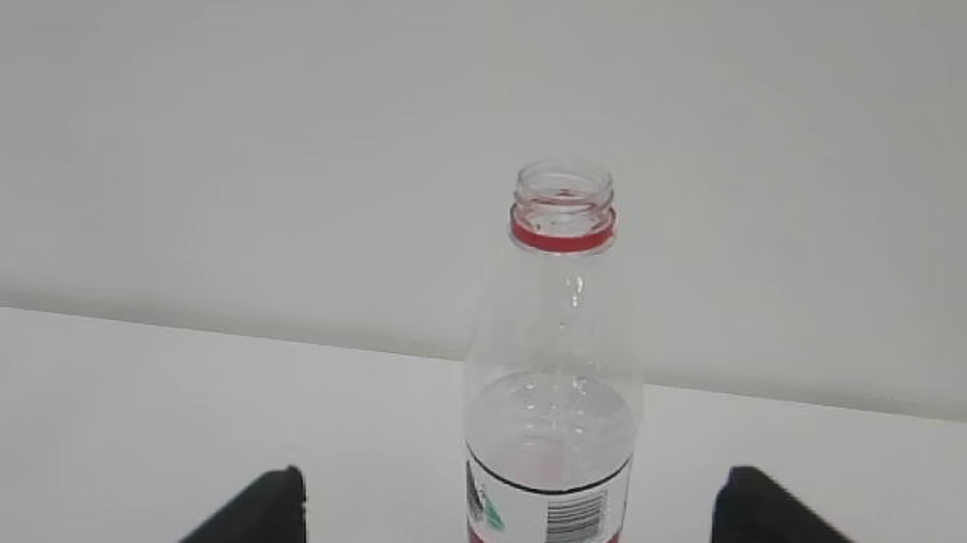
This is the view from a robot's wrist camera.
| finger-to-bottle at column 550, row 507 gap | 15.2 cm. |
